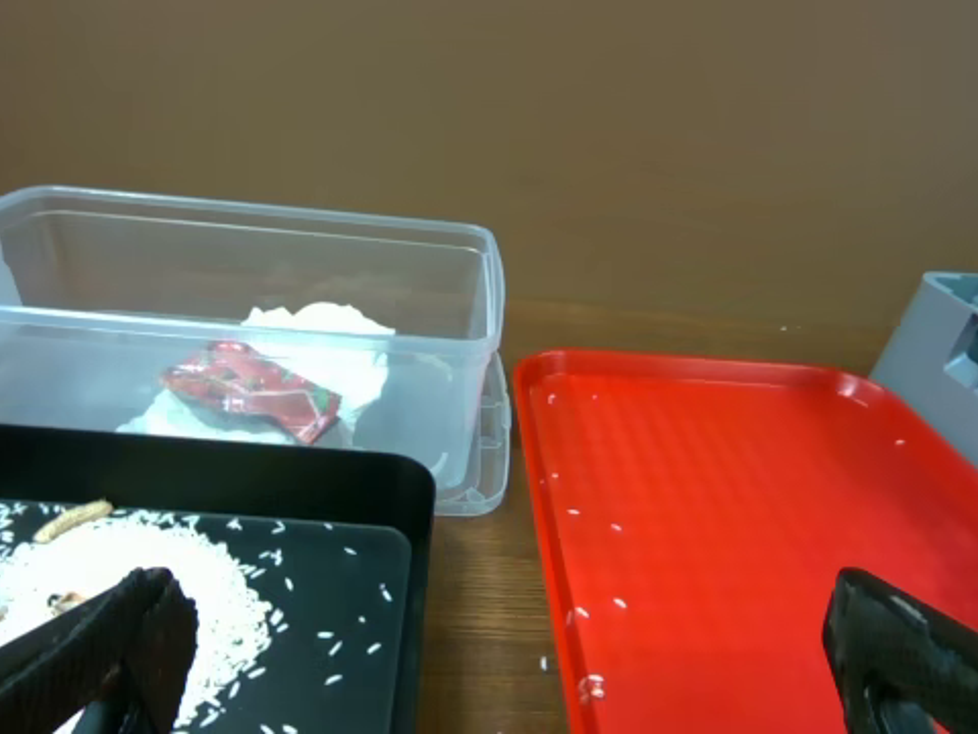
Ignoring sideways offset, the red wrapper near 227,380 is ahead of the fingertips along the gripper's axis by 213 mm.
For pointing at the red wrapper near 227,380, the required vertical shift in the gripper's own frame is down.
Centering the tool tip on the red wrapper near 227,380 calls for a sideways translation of 137 mm left.
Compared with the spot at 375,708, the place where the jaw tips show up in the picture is higher.
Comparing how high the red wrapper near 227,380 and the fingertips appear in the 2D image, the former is higher.
